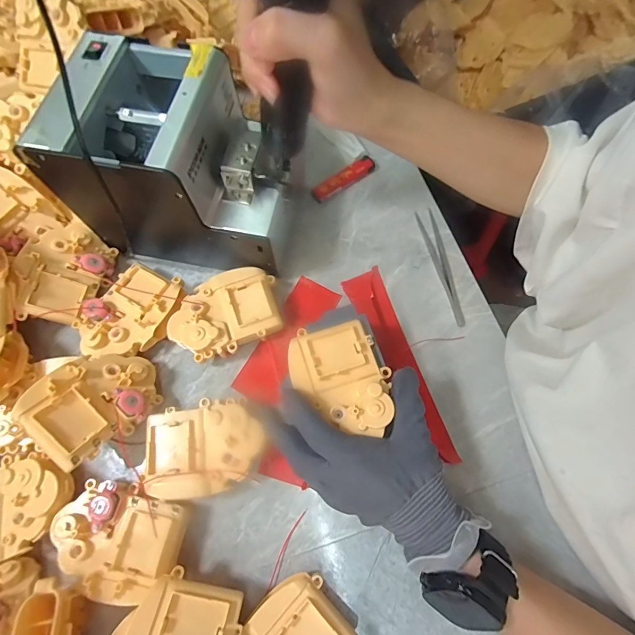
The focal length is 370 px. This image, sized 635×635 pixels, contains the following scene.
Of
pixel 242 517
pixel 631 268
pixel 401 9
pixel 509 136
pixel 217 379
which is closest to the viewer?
pixel 631 268

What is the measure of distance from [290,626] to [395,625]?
83mm

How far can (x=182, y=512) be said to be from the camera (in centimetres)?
28.9

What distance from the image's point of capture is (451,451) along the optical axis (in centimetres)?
32.3

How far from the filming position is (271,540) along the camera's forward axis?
303 millimetres

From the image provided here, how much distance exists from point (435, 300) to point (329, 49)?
242 millimetres

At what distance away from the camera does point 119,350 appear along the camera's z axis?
331mm

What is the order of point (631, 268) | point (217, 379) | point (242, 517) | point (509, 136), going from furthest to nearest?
1. point (217, 379)
2. point (242, 517)
3. point (509, 136)
4. point (631, 268)

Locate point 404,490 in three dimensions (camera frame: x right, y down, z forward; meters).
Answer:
(0.059, 0.118, 0.254)

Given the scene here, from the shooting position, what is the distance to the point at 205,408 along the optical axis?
0.310 metres

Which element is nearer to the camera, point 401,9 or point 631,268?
point 631,268

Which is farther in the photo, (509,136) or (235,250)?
(235,250)

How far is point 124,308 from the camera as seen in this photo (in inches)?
13.72

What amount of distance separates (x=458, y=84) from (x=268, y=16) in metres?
0.686

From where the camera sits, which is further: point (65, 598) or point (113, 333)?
point (113, 333)

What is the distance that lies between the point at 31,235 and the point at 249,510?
0.334 meters

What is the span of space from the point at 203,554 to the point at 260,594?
0.054 meters

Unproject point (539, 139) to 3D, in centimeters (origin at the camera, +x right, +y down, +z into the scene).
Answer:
(17.2, -13.8, 28.9)

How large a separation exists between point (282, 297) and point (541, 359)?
9.37 inches

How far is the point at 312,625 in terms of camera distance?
0.840 feet

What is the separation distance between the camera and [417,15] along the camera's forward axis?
70.5cm

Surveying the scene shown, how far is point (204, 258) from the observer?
373mm

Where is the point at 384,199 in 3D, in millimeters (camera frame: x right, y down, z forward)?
(75, -131, 415)
